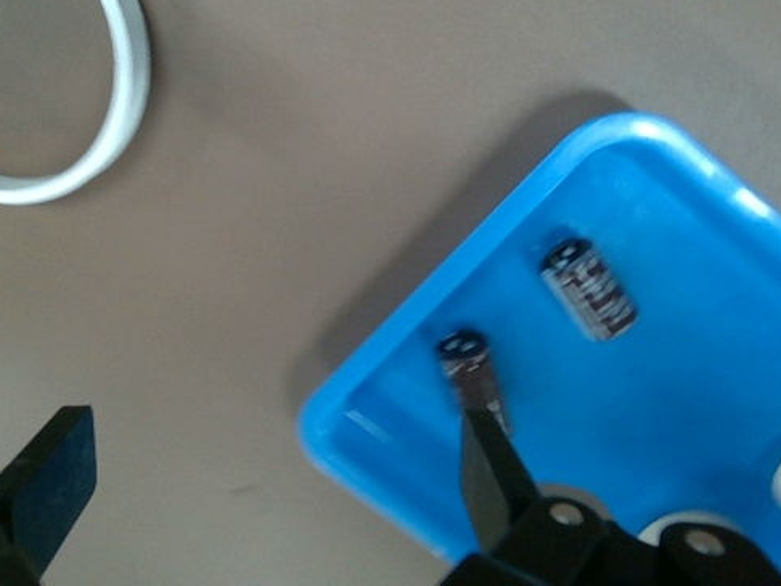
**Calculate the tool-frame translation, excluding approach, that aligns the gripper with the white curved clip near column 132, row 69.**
Shift 0.082 m left and 0.118 m up.

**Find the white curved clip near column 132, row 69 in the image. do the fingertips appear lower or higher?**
The fingertips are lower in the image.

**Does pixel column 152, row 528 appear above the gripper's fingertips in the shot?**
No.

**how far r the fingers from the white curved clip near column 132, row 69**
0.212 m from the fingertips.

